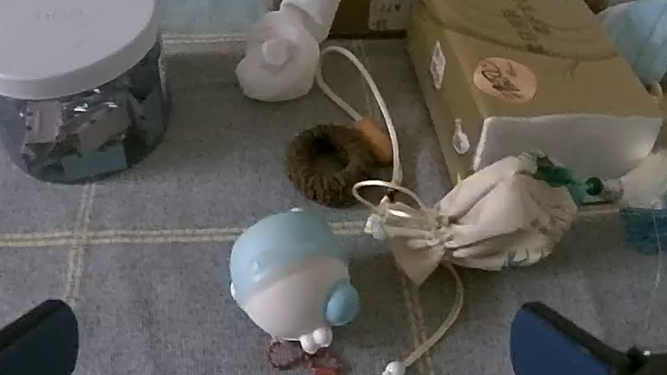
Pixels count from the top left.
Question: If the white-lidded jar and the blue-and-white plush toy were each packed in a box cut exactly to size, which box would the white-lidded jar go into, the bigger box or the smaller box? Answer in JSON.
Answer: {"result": "the bigger box"}

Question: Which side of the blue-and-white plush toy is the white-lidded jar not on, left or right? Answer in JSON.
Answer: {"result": "right"}

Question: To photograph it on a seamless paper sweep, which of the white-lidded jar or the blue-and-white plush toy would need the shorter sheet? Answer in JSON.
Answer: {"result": "the blue-and-white plush toy"}

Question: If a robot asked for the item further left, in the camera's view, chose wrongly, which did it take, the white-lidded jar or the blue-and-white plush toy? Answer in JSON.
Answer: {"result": "the blue-and-white plush toy"}

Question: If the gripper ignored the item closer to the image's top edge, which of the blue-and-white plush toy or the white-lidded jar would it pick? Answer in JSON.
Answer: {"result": "the blue-and-white plush toy"}

